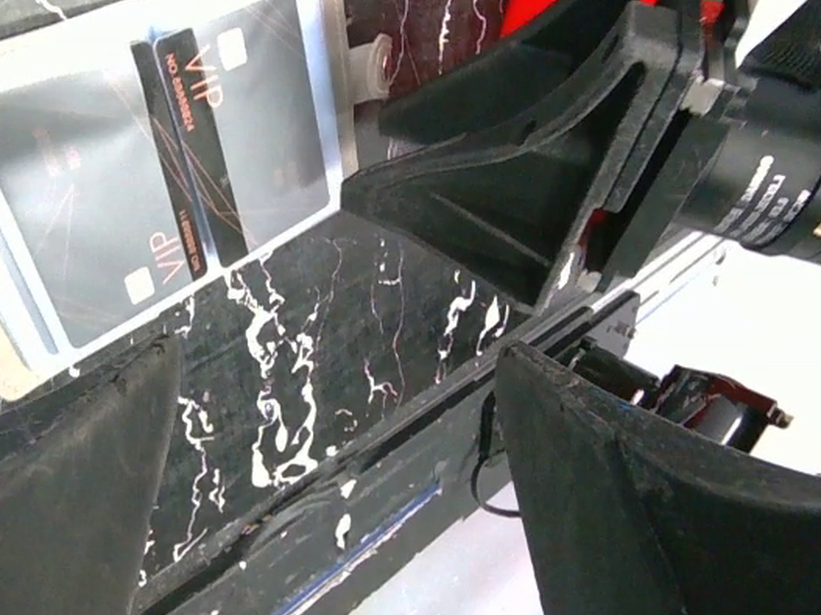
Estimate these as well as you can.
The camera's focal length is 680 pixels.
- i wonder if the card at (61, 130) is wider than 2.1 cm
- Yes
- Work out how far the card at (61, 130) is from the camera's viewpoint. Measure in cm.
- Roughly 18.8 cm from the viewpoint.
